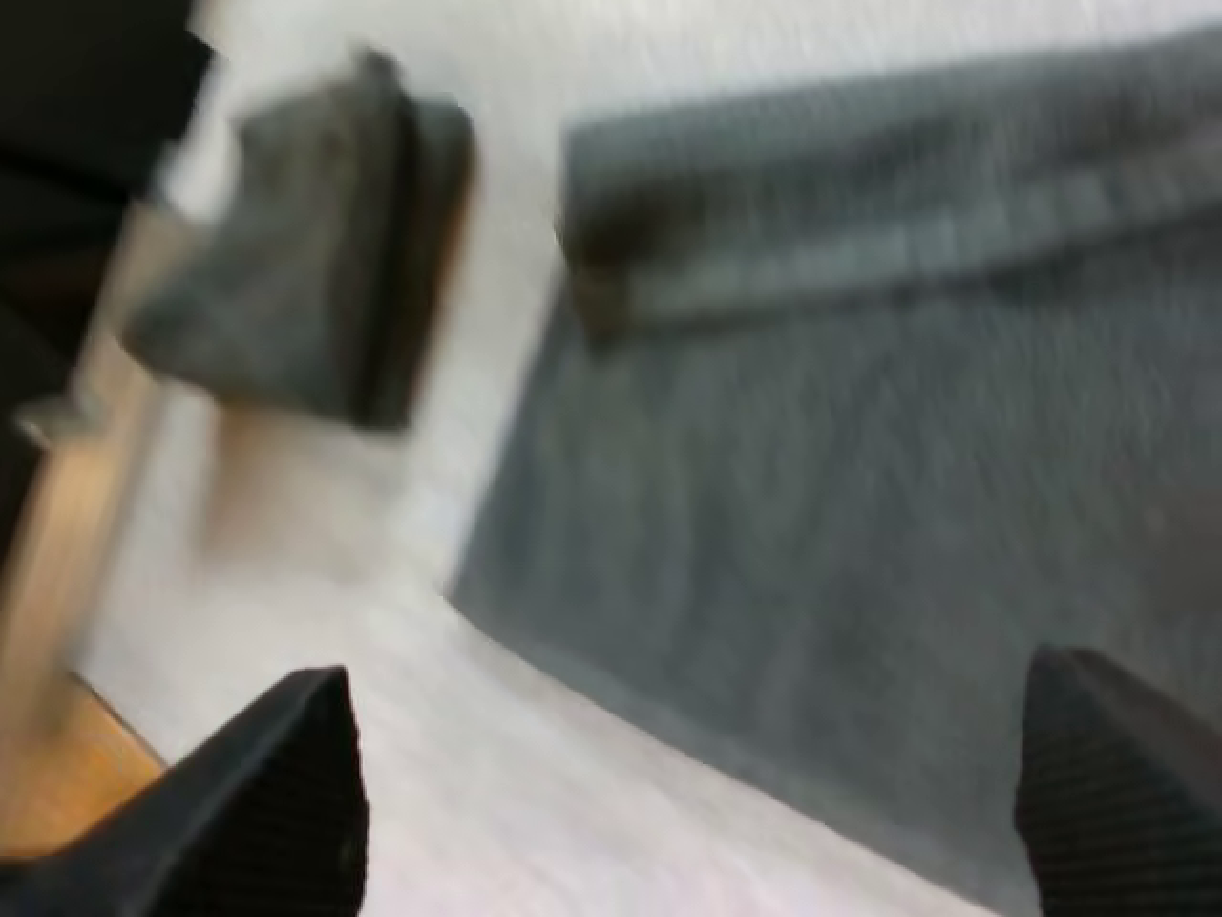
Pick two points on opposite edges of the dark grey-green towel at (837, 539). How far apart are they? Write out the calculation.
Real span ≈ 22.4 cm
Edges: (837, 85), (837, 830)
Apparent span = 830 - 85 = 745 px
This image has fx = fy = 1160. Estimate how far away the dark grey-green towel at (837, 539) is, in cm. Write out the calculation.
Distance from the camera = focal length × real span / apparent span = 1160 × 22.4 / 745 = 34.9 cm
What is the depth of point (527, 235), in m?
0.449
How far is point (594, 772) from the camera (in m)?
0.377
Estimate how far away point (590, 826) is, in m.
0.374
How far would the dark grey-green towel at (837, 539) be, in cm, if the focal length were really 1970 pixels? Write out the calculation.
Distance from the camera = focal length × real span / apparent span = 1970 × 22.4 / 745 = 59.2 cm
